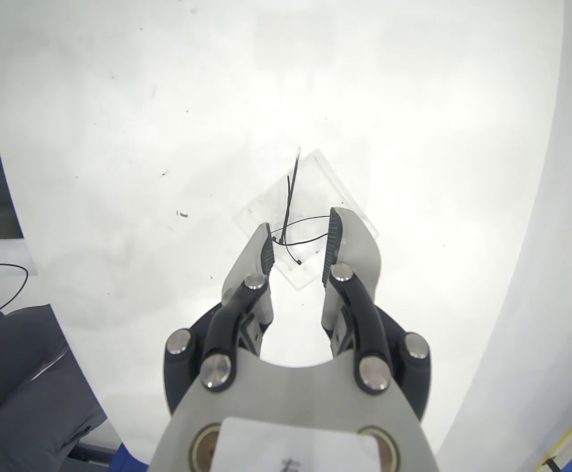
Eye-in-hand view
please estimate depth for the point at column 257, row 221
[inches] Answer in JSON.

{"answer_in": 8.7}

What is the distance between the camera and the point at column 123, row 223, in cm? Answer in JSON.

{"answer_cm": 21.9}

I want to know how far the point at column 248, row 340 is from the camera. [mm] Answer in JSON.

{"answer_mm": 73}

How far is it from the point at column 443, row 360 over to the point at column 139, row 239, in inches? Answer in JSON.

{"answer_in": 16.0}

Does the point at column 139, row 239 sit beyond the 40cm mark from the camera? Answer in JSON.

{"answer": false}

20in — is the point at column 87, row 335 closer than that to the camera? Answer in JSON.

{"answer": true}

